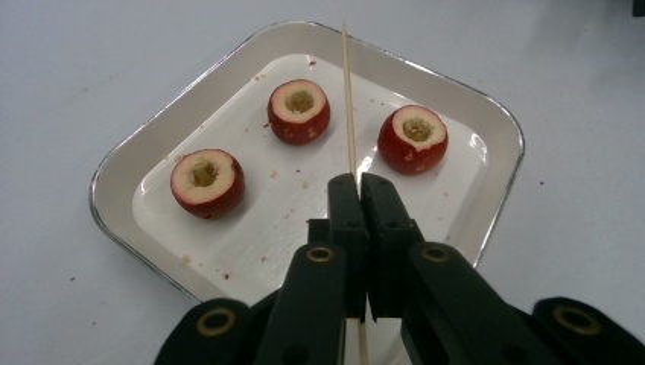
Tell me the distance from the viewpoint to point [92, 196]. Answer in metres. 0.128 metres
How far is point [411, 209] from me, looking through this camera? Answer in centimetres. 14.8 centimetres
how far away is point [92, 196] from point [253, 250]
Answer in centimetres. 6.6 centimetres
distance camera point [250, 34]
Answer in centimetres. 21.3 centimetres
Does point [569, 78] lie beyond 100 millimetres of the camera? Yes
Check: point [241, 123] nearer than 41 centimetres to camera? Yes
